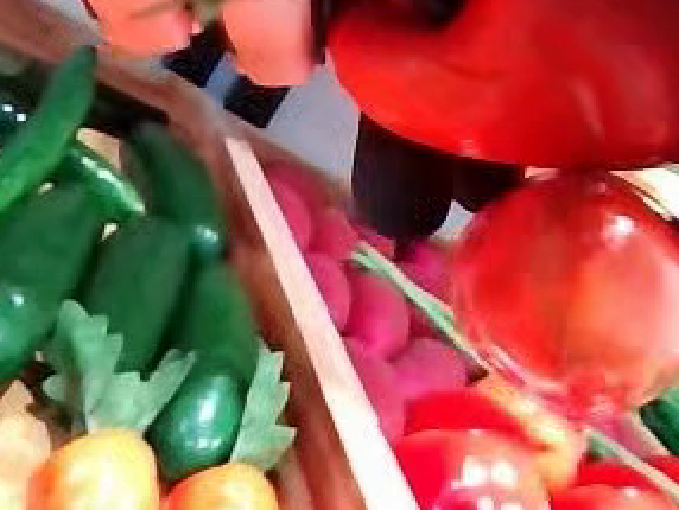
Between the spot at pixel (110, 406) and the spot at pixel (93, 290), how much farther out is the latter, in centimeters? Return JSON.
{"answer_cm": 5.3}

Between the spot at pixel (136, 36) and the spot at pixel (124, 193), how much farther out is the latter, in centimeters? Return JSON.
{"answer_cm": 28.8}

Between the spot at pixel (651, 100) and the spot at pixel (127, 217), how much farther out is the latter, in centimeters? Return JSON.
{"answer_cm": 28.8}

So how far is the spot at pixel (651, 100) from the spot at pixel (93, 290), in centimeters? Return JSON.
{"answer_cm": 26.5}

Let me check the distance from the spot at pixel (110, 406) to the spot at pixel (127, 217). Answer in centimeters. Return JSON.
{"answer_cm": 14.5}

does the camera sit more than 4 cm from the spot at pixel (611, 126)
Return JSON.
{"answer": true}

